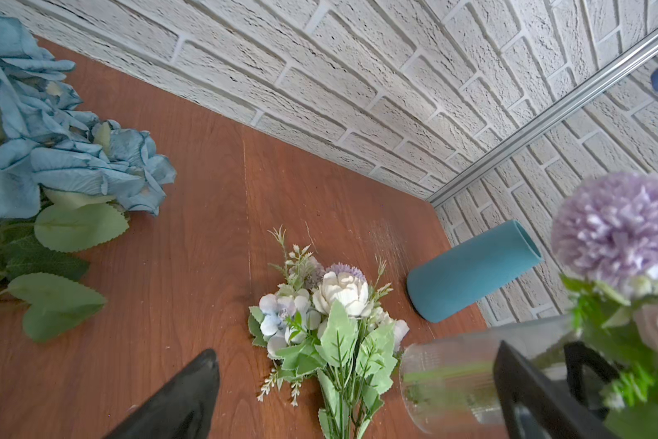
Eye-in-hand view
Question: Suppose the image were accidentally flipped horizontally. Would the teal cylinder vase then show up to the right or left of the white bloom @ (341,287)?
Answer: Left.

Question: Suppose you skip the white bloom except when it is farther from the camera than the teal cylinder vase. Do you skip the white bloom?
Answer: Yes.

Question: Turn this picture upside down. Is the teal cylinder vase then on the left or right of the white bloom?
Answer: Left.

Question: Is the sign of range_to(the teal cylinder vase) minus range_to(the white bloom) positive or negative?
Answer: Positive.

